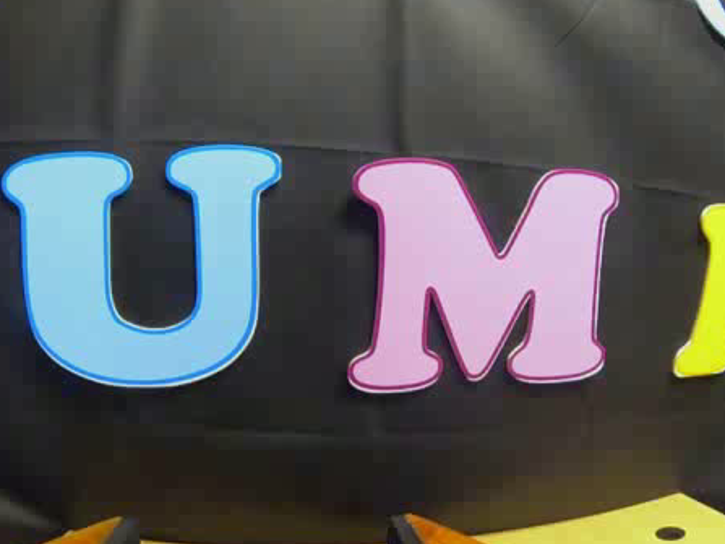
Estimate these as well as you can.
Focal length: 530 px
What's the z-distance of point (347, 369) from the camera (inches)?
about 24.1 inches

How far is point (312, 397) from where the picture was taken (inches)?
about 24.2 inches

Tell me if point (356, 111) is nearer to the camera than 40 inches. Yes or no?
yes

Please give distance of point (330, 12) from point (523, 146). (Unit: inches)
about 12.2 inches

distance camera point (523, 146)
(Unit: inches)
about 24.6 inches

